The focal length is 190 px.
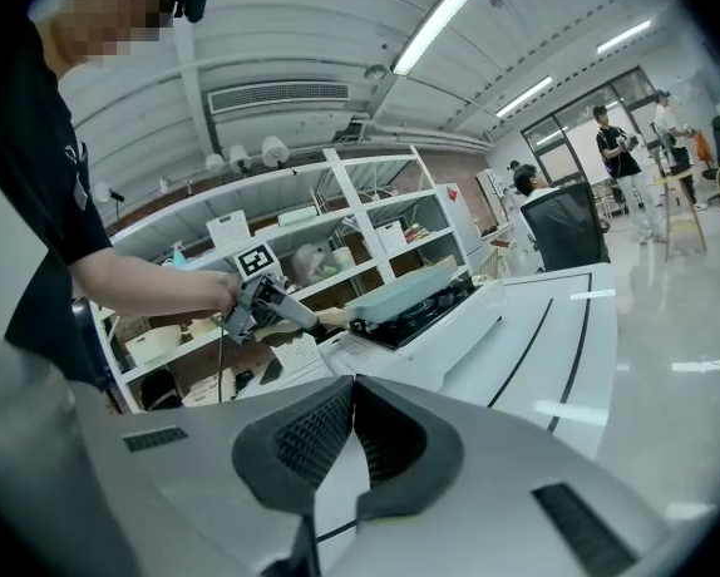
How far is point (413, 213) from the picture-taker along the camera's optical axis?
7.213 feet

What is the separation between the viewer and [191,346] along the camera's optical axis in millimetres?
853

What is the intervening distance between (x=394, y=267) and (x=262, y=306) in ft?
6.682

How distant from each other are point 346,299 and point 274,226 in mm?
1052

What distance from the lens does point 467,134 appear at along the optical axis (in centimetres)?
331.8

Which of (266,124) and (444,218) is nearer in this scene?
(266,124)

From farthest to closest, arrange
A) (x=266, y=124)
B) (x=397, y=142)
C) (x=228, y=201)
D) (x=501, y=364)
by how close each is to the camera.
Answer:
(x=397, y=142) > (x=266, y=124) > (x=228, y=201) > (x=501, y=364)

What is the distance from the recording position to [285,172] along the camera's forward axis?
45.21 inches

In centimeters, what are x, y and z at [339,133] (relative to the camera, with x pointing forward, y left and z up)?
(191.1, 25.0, 189.9)

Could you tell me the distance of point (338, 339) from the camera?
1.389 ft

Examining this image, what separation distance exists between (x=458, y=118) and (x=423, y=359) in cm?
455.5

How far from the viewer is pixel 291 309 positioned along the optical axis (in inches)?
11.35

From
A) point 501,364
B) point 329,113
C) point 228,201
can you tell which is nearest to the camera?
point 501,364

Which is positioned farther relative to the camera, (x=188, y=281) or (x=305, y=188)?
(x=305, y=188)

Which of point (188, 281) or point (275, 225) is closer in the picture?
point (188, 281)

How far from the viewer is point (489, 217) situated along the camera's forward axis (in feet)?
11.795

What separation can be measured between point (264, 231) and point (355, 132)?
1.901 meters

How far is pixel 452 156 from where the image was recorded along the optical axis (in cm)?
335.3

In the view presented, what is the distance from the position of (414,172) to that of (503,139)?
3.478 metres

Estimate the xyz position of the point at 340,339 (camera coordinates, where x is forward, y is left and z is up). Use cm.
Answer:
(41.2, 4.3, -11.3)

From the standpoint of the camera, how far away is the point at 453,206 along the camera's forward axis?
1.947 metres

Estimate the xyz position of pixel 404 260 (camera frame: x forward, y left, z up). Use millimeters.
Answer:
(2290, -551, 346)

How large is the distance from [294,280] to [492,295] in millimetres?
1691
